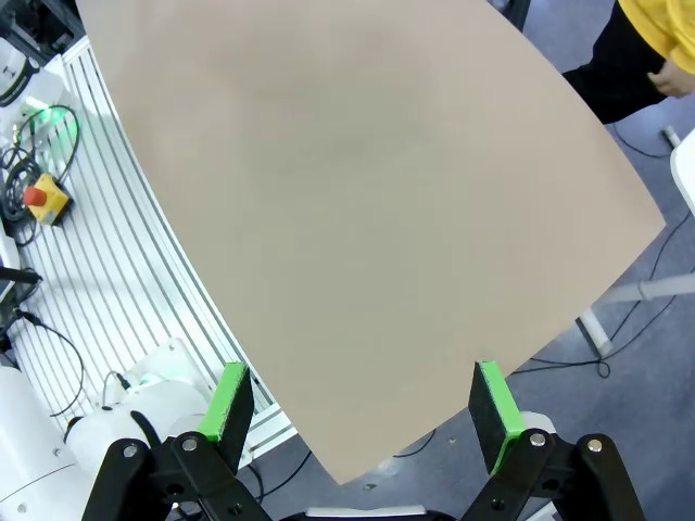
The z-distance from the camera to point (446, 317) is 0.46 meters.
The distance between the lens and point (563, 119) is 0.48 meters.
The Euclidean distance from point (393, 37) to point (589, 187) measures 0.35 meters.
The distance of point (563, 119) from point (481, 328) is about 0.32 meters.
